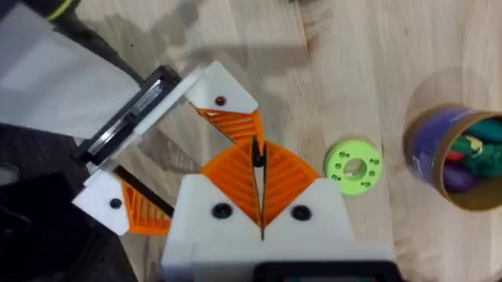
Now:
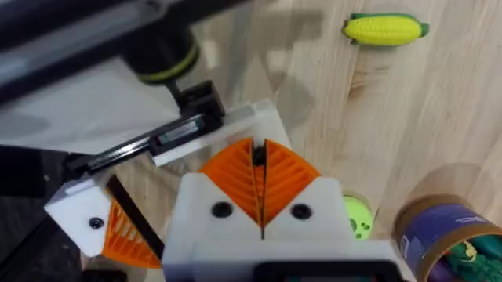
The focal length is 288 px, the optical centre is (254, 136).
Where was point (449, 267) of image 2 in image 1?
[467, 171]
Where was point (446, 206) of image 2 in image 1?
[441, 113]
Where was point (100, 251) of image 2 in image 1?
[128, 228]
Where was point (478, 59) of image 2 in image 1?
out of view
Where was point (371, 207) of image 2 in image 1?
[374, 142]
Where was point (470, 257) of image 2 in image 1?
[477, 149]
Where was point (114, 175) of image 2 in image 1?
[119, 164]
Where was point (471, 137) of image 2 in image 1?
[439, 43]
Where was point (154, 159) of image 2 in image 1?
[135, 131]
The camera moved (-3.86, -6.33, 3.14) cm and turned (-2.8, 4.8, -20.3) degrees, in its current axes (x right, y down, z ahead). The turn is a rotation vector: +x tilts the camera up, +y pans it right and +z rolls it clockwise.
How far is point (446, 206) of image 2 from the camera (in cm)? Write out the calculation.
In image 1: (441, 113)
Lens distortion: small
Without the rotation = (441, 113) rotated by (2.8, -4.8, 20.3) degrees = (408, 160)
Parallax in y = 160 − 206 = -46 px
Pixels from centre = 160 − 136 = 24 px
Depth = (focal length × move down − pixels from centre × move ahead) ÷ parallax = (288 × (-6.33) − 24 × 3.14) ÷ (-46) = (-1823.04 − 75.36) ÷ (-46) = -1898.4 ÷ (-46) = 41.3 cm
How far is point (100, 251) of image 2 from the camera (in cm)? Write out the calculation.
In image 1: (128, 228)
Lens distortion: small
Without the rotation = (128, 228) rotated by (2.8, -4.8, 20.3) degrees = (77, 162)
Parallax in y = 162 − 251 = -89 px
Pixels from centre = 162 − 136 = 26 px
Depth = (focal length × move down − pixels from centre × move ahead) ÷ parallax = (288 × (-6.33) − 26 × 3.14) ÷ (-89) = (-1823.04 − 81.64) ÷ (-89) = -1904.68 ÷ (-89) = 21.4 cm
